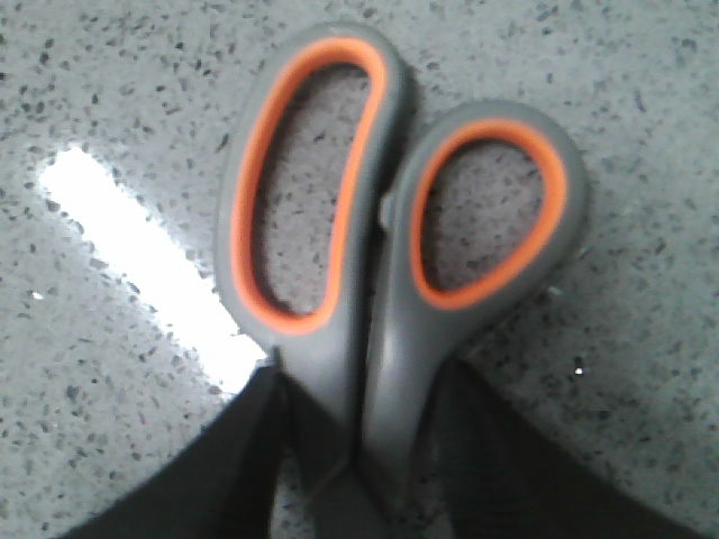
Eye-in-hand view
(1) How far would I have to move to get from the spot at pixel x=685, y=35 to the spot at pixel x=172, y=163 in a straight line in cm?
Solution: Just about 12.5 cm.
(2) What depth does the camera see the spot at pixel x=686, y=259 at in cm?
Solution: 13.0 cm or so.
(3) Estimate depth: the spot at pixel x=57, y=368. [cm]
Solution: 12.6 cm, roughly.
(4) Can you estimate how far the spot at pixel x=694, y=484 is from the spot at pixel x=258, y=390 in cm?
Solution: Somewhere around 10.3 cm.
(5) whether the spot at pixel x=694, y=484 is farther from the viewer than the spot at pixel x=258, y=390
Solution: Yes.
